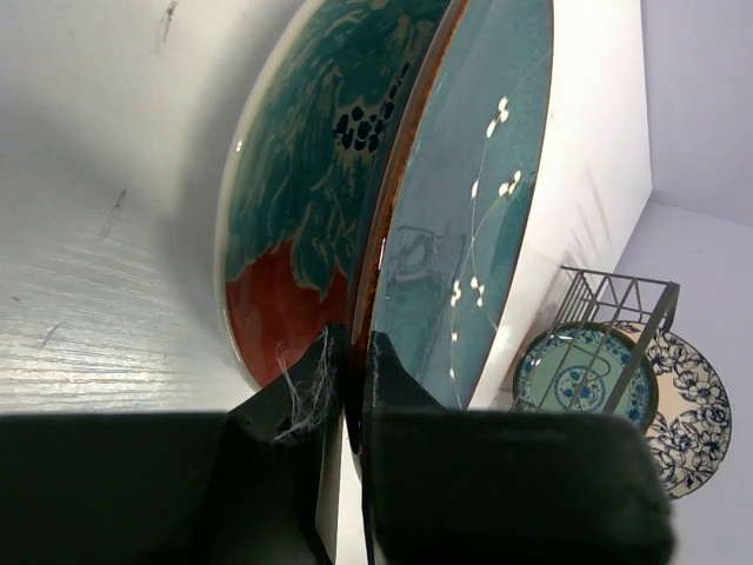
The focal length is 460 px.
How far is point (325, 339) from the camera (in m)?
0.129
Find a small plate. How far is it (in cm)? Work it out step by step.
Position in the image: (688, 436)
Endpoints: (688, 344), (688, 493)
Size in pixels = 493 - 344 = 149 px
True size ~ 17.0 cm
Depth = focal length * true size / size in pixels = 460 * 17.0 / 149 = 52.5 cm
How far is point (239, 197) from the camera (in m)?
0.150
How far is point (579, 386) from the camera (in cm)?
46.3
